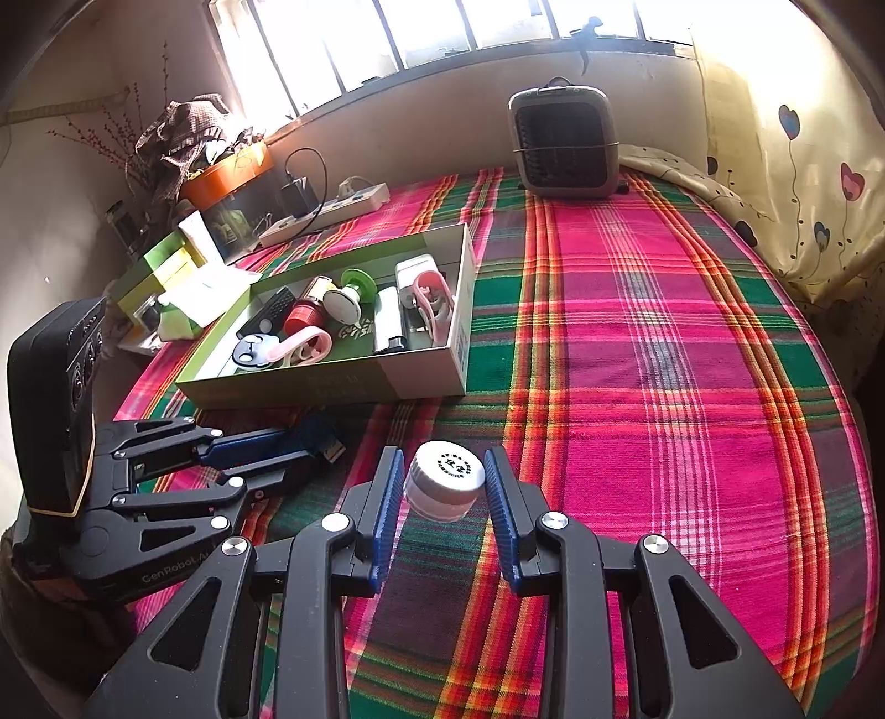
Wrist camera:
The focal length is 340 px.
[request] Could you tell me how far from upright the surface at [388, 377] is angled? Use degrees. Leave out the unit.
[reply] 2
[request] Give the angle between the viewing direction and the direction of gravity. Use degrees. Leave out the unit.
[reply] 48
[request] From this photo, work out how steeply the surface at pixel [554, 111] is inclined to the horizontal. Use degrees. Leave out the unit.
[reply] 83
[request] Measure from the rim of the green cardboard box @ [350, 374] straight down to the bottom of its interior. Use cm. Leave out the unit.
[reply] 3.4
